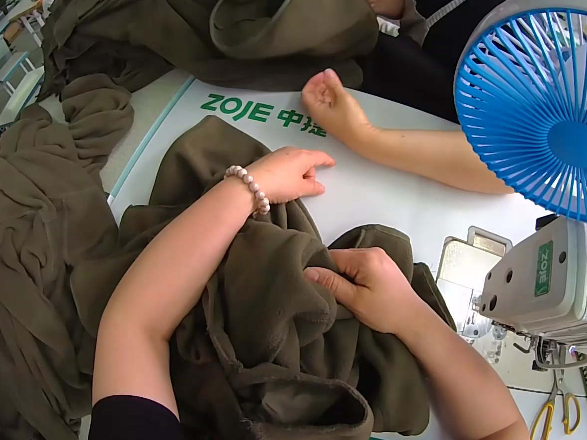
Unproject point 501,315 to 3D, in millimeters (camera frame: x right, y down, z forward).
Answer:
(190, 89, 226)

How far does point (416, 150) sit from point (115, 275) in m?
0.40

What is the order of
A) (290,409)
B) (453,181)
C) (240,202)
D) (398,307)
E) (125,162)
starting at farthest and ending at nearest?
(125,162) > (453,181) > (240,202) > (398,307) > (290,409)

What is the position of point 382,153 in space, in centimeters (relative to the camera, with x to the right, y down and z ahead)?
(11.9, -9.0, 39.8)

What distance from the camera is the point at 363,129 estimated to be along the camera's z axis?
15.13 inches

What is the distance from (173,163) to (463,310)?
42.2 cm

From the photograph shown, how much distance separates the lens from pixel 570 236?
15.3 cm

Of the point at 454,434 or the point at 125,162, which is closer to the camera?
the point at 454,434

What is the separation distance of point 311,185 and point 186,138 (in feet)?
0.60

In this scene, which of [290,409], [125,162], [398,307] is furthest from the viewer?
[125,162]

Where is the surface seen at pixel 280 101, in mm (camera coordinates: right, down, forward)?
(-25, -198, 486)

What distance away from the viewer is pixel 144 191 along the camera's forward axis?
45.1 centimetres

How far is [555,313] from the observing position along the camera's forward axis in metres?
0.15

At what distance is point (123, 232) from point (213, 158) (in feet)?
0.54

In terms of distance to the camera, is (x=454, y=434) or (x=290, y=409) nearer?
(x=290, y=409)

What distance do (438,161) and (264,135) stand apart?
0.840 ft

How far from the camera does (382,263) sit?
26.8 centimetres

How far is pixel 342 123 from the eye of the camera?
0.39m

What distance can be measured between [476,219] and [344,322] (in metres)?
0.26

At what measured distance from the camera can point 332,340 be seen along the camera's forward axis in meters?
0.26

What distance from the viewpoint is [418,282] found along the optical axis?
1.096ft

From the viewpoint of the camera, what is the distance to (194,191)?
0.39m
